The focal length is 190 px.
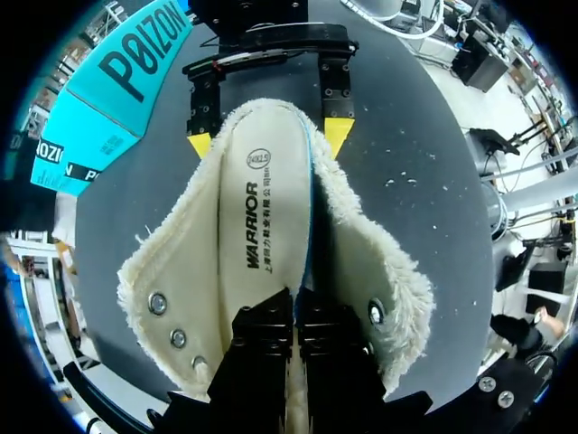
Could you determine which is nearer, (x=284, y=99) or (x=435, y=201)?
(x=435, y=201)

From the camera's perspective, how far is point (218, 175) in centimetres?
9.9

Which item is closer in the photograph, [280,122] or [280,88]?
[280,122]

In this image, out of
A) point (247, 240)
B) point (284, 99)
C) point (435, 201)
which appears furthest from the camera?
point (284, 99)

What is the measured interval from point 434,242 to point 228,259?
15.7 cm

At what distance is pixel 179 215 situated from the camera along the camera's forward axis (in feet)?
0.235

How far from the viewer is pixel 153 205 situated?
0.158 meters

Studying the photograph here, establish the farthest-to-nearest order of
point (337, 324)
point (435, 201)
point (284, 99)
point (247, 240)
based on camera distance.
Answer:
point (284, 99)
point (435, 201)
point (247, 240)
point (337, 324)

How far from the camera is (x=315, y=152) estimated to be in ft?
0.309

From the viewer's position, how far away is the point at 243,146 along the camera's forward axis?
0.104 m

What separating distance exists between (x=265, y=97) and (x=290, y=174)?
0.117 metres

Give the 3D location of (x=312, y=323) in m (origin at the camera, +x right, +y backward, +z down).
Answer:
(0.008, -0.074, 0.043)

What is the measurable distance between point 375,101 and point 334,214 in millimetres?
144

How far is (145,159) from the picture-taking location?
0.167 meters

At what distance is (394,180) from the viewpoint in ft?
0.449

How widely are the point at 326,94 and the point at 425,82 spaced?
0.565 ft

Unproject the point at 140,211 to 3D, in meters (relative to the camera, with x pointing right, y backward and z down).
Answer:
(-0.169, -0.159, -0.012)

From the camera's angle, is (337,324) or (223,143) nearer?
(337,324)

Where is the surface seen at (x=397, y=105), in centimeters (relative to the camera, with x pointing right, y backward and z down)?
(10.4, -14.4, -11.7)

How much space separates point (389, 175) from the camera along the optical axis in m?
0.138

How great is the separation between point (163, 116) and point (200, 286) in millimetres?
224

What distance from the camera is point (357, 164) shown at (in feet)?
0.463

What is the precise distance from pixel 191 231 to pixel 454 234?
197 mm
